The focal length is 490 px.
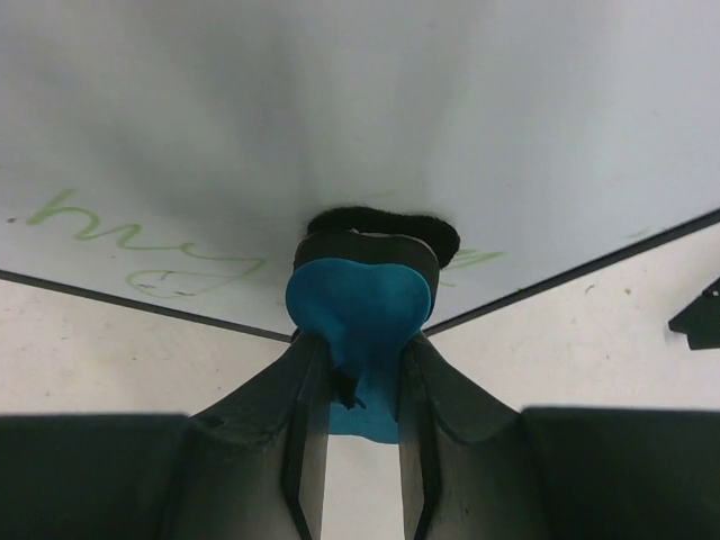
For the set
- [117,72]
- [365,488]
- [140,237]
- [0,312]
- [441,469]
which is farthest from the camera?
[365,488]

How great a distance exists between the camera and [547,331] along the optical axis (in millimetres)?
259

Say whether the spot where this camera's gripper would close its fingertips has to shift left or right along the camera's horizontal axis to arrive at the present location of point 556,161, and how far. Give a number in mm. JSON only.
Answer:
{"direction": "right", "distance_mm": 41}

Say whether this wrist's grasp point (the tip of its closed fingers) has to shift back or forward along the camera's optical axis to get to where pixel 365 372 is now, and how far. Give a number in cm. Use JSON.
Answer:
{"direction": "back", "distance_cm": 2.6}

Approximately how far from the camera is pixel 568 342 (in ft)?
0.88

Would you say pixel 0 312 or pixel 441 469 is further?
pixel 0 312

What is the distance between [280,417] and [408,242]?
56 millimetres

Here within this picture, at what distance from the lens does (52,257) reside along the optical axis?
0.15 metres

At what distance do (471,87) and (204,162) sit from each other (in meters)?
0.06

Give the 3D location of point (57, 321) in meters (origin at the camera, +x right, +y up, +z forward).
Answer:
(-0.108, -0.018, 0.176)

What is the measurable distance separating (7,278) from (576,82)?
17.7cm

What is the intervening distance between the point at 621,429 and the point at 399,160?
0.261 ft

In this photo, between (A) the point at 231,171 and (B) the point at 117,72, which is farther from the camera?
(A) the point at 231,171

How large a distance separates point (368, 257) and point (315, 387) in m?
0.03

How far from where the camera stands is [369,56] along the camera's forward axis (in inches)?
3.16

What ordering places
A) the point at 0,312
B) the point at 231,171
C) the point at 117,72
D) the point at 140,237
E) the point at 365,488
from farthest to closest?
the point at 365,488
the point at 0,312
the point at 140,237
the point at 231,171
the point at 117,72

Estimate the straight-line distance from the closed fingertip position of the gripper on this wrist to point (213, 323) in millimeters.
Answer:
74

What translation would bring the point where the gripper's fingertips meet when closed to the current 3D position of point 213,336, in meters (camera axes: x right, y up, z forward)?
(-0.060, -0.009, 0.048)

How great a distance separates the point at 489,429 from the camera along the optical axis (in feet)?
0.23

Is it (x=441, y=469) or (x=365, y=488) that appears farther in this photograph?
(x=365, y=488)

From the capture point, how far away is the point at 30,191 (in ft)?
0.38

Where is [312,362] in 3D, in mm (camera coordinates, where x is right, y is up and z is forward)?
(-10, -20, 105)

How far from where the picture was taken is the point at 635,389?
0.30 m

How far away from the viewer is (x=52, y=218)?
127 millimetres

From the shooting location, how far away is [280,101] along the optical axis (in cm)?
9.0

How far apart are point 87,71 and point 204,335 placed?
0.420 ft

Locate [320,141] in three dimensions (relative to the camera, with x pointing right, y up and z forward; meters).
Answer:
(-0.008, 0.026, 0.099)
